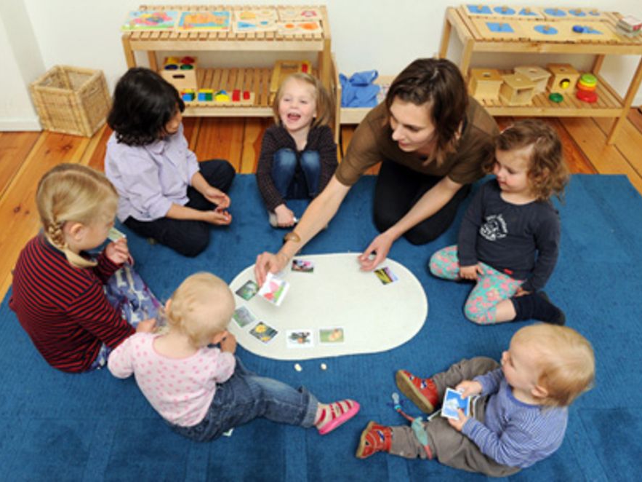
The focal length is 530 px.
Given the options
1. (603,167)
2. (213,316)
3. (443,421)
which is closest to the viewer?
(213,316)

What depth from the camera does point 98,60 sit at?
3775mm

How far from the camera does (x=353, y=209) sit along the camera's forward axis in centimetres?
313

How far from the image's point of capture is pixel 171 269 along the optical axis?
2.70 meters

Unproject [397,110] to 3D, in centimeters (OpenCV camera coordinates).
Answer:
(30, -51, 205)

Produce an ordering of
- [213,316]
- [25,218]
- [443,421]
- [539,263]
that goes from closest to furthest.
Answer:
[213,316], [443,421], [539,263], [25,218]

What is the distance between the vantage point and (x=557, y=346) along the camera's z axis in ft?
5.48

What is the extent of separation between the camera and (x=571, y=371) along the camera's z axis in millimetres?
1639

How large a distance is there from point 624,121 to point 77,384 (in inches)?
161

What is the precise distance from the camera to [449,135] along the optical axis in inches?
86.4

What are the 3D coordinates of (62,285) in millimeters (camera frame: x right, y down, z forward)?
(-905, 154, 1833)

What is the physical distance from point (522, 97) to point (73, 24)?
314 centimetres

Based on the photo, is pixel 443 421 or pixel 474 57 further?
pixel 474 57

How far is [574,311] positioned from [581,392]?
974 millimetres

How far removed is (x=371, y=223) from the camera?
3032 mm

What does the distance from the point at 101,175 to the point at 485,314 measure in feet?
5.76

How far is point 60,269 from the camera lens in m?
1.83

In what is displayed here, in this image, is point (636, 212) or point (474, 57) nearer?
point (636, 212)

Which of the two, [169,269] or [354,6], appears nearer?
[169,269]

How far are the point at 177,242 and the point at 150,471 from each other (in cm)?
115

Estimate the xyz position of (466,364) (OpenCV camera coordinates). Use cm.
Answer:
(61, 52, 221)

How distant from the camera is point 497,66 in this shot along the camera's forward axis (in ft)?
13.0

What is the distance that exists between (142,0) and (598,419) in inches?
141
